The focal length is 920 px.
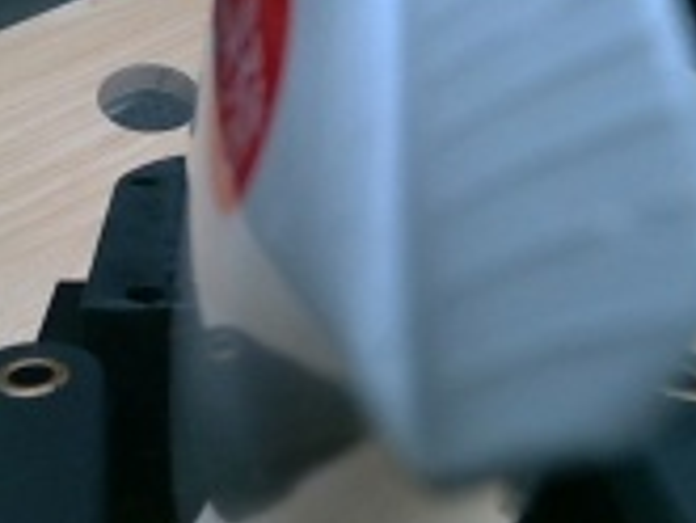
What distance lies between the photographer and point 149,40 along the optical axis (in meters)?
0.453

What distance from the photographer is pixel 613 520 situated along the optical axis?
0.074 metres

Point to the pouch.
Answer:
(457,73)

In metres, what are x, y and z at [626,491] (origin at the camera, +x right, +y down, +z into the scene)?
(0.020, 0.017, 0.072)

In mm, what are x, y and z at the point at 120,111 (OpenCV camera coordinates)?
(-107, -70, 417)

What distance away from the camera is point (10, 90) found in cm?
41.2

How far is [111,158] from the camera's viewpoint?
1.302 feet

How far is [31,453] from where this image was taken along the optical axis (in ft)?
0.210

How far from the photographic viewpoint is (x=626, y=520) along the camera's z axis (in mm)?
72

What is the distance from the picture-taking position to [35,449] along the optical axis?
0.064 meters

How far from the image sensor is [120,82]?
16.95 inches
